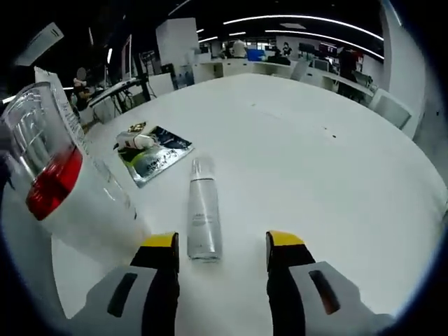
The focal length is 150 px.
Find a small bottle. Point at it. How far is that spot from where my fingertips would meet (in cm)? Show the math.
Where the fingertips would meet: at (234, 228), depth ≈ 12.8 cm
Small bottle: at (202, 218), depth ≈ 12.5 cm
Ahead = object depth - fingertip depth = 12.5 - 12.8 = -0.3 cm
Right of the fingertips ≈ -2.8 cm
Down from the fingertips ≈ -1.1 cm
Distance = sqrt(ahead^2 + right^2 + down^2) = sqrt((-0.3)^2 + (-2.8)^2 + (-1.1)^2) = 3.0 cm
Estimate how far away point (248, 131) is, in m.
0.274
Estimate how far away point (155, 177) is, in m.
0.210
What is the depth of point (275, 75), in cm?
205.2
